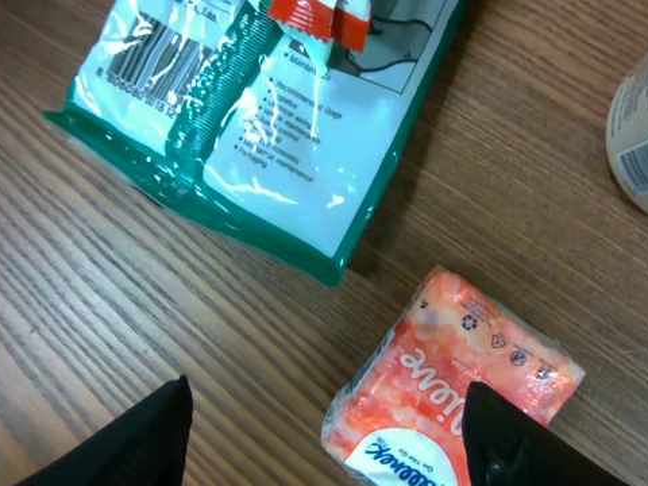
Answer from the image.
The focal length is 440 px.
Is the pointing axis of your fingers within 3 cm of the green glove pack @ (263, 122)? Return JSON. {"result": false}
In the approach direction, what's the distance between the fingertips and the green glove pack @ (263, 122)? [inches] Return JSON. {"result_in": 3.7}
